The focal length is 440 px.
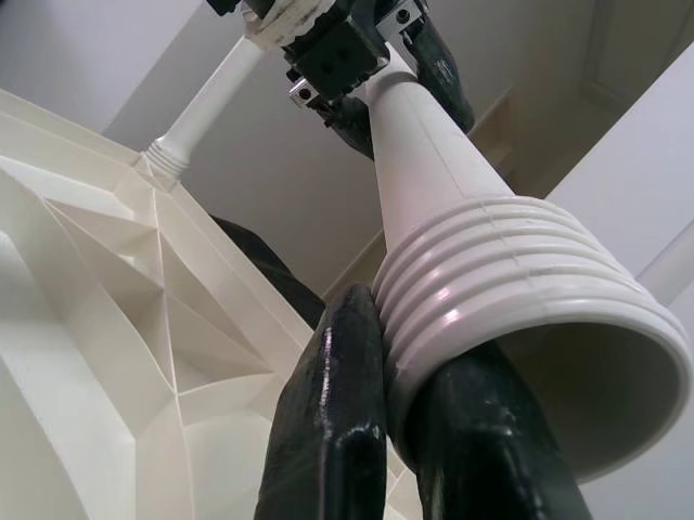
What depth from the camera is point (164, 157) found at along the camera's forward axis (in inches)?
22.04

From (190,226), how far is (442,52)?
378 millimetres

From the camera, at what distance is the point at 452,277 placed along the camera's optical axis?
6.7 cm

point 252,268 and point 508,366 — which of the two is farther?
point 252,268

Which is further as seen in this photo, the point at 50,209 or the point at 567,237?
the point at 50,209

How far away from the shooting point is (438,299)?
0.07 metres

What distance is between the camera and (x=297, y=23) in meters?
0.18

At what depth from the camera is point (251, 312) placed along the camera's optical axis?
1.391ft

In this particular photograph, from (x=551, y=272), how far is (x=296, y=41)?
0.17m

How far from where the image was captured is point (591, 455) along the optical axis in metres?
0.07

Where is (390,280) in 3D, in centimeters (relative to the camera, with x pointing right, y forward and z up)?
(0.8, 7.7, -0.5)

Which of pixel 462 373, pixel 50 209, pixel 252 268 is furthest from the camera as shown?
pixel 252 268

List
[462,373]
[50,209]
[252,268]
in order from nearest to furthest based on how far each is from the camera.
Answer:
[462,373] → [50,209] → [252,268]

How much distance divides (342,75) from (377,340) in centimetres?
16.4

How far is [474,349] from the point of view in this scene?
60 mm

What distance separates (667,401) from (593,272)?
2.4cm

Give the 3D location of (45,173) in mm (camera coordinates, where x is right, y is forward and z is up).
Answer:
(-280, 398, 74)

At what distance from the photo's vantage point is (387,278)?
7.7 cm

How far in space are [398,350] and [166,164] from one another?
1.862ft

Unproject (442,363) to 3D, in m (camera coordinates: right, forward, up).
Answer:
(0.014, 0.061, -0.016)

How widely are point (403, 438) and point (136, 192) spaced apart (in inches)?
20.45

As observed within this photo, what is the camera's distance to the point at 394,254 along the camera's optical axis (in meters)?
0.08
